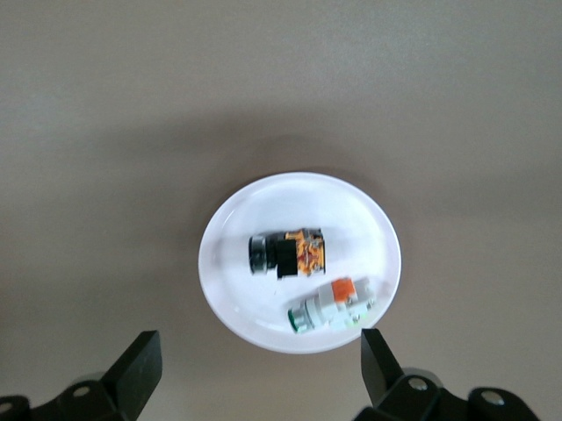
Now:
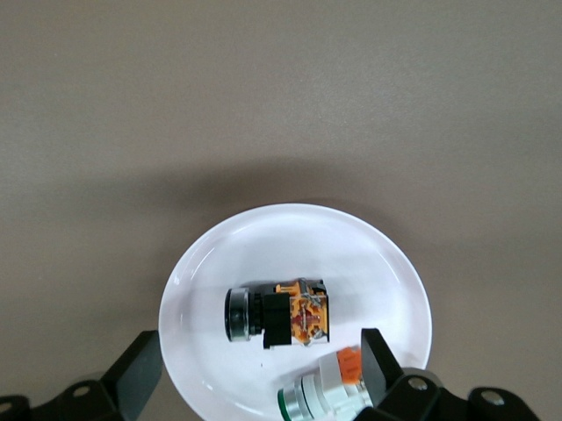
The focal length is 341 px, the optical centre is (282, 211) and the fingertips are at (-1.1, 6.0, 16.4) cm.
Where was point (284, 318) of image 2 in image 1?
[292, 257]
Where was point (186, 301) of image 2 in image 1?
[218, 246]
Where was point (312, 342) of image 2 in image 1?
[312, 274]
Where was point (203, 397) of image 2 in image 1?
[232, 317]
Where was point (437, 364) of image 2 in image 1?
[406, 290]
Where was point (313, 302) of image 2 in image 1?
[313, 245]
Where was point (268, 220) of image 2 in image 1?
[279, 185]
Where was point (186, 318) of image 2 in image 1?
[218, 259]
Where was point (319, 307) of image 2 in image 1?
[317, 249]
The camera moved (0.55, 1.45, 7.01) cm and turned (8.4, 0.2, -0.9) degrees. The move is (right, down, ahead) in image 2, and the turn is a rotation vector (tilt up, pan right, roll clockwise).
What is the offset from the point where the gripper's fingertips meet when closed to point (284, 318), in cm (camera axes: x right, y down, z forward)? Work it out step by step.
Same point in image 1: (292, 257)
Lens distortion: small
Corrected for the turn = (292, 257) rotated by (-8.4, -0.2, 0.9) degrees = (290, 309)
Shift in y = 309 − 318 = -9 px, too small to triangulate
Depth by eye ≈ 21.4 cm
Right of the camera = (x − centre x) × depth / focal length = (284 − 282) × 21.4 / 341 = 0.1 cm
Down from the camera = (y − centre y) × depth / focal length = (318 − 211) × 21.4 / 341 = 6.7 cm
From the fingertips = (right, down, depth) − fingertips = (0.1, 6.7, 21.4) − (-1.1, 6.0, 16.4) = (1.2, 0.7, 5.0) cm
Between the fingers? no
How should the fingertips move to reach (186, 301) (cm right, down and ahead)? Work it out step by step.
Same point in image 1: (218, 246)
Lens distortion: small
Corrected for the turn = (218, 246) rotated by (-8.4, -0.2, 0.9) degrees = (214, 297)
Shift in x = 214 − 186 = 28 px
Pixels from centre = 214 − 282 = -68 px
Depth = (focal length × move right − pixels from centre × move ahead) / shift = (341 × 0.55 − (-68) × 7.01) / 28 = (187.55 − (-476.68)) / 28 = 664.23 / 28 = 23.7 cm
Right of the camera = (x − centre x) × depth / focal length = (186 − 282) × 23.7 / 341 = -6.7 cm
Down from the camera = (y − centre y) × depth / focal length = (301 − 211) × 23.7 / 341 = 6.3 cm
From the fingertips = (right, down, depth) − fingertips = (-6.7, 6.3, 23.7) − (-1.1, 6.0, 16.4) = (-5.6, 0.3, 7.3) cm
Between the fingers? no
